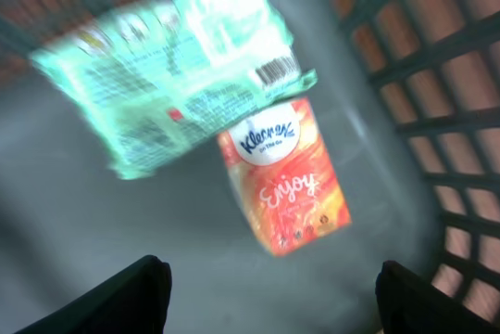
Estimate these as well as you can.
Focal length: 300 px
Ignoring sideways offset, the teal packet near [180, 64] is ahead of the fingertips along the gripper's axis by 8.8 cm.
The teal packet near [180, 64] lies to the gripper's left.
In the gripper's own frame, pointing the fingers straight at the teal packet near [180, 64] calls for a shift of 4.5 cm left and 5.2 cm up.
